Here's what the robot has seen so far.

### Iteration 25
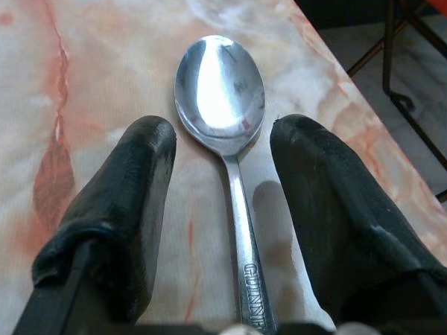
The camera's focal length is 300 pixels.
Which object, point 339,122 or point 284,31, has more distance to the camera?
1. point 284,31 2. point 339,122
1
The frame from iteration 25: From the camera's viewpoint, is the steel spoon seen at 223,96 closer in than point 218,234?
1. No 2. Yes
1

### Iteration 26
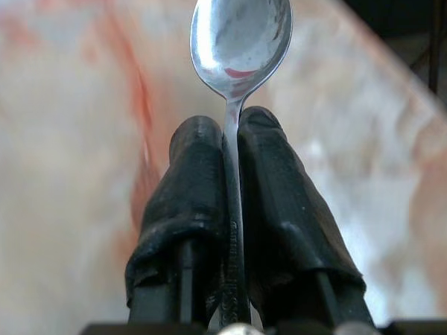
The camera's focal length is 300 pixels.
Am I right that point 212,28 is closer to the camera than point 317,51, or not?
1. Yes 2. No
1
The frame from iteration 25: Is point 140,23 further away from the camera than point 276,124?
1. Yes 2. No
1

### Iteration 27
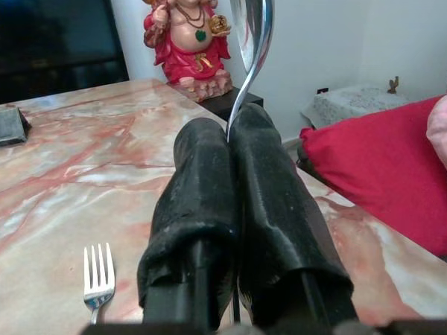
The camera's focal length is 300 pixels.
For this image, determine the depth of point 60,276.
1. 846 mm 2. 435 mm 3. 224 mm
3
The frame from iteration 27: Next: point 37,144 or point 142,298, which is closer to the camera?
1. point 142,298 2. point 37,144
1
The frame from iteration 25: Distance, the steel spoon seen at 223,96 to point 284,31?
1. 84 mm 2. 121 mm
1
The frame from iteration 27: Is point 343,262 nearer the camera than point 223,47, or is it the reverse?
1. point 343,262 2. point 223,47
1
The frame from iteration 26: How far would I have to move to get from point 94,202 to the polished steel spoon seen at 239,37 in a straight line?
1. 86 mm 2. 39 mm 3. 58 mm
1
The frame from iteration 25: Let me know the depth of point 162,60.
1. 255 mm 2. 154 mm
2
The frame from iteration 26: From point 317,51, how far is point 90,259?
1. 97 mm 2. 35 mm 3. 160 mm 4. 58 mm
3
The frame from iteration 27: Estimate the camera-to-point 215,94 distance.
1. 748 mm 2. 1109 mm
2
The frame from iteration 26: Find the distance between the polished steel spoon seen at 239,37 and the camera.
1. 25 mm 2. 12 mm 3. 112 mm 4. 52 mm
3
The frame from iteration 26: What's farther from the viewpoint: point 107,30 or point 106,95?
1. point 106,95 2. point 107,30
2
